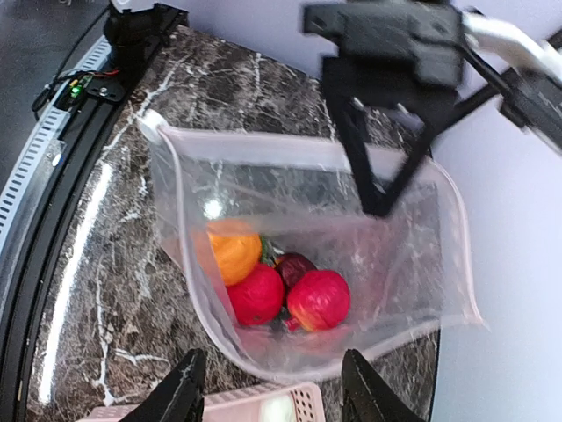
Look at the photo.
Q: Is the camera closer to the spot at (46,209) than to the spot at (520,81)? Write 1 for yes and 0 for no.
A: 0
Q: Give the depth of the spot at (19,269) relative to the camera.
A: Approx. 297 mm.
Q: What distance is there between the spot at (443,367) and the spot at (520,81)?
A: Approx. 636 mm.
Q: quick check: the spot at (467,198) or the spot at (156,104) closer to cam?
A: The spot at (156,104).
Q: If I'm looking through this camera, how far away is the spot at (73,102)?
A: Approx. 399 mm.
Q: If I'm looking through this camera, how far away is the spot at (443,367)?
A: Approx. 518 mm.
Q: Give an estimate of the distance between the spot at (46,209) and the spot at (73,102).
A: Approx. 188 mm.
